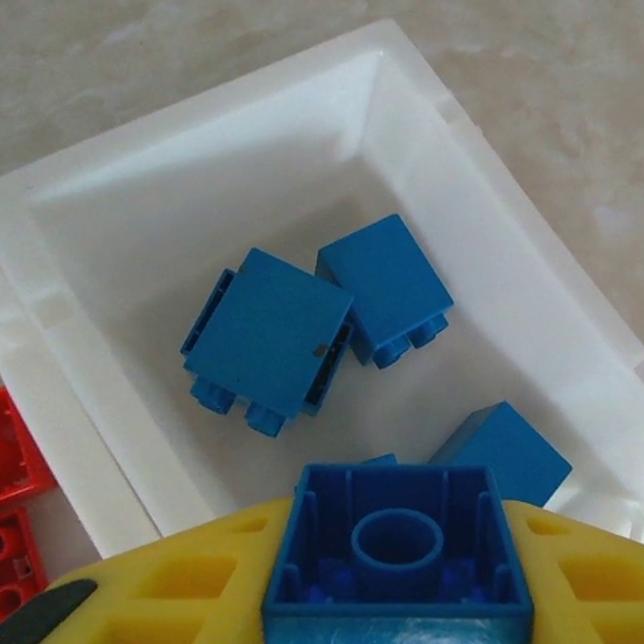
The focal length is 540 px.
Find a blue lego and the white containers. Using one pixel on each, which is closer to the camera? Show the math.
Blue lego: at (399, 539), depth ≈ 8.2 cm
White containers: at (553, 314), depth ≈ 15.0 cm
Depths: 8.2 < 15.0
Answer: blue lego
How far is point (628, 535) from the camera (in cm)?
16.3
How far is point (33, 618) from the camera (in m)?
0.056
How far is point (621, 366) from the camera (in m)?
0.139
